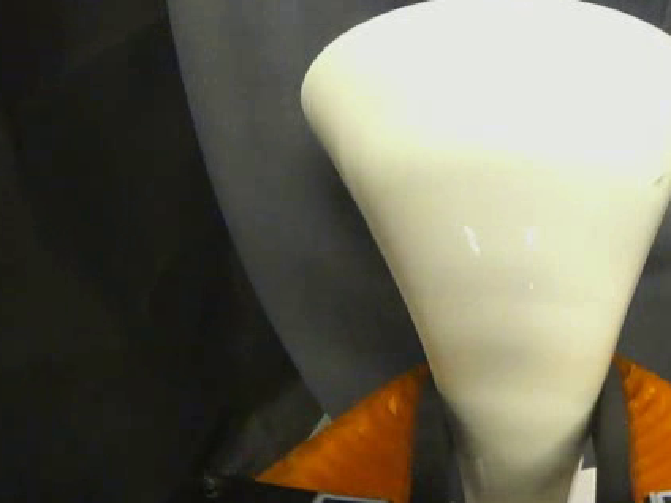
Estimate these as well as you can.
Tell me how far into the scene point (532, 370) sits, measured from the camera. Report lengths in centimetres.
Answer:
11.3 centimetres
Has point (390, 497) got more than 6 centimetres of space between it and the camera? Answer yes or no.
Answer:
yes
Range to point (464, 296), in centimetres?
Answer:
11.7 centimetres
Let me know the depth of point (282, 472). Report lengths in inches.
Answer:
4.0 inches
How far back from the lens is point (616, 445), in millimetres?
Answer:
92 millimetres
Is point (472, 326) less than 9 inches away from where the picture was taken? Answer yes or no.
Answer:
yes
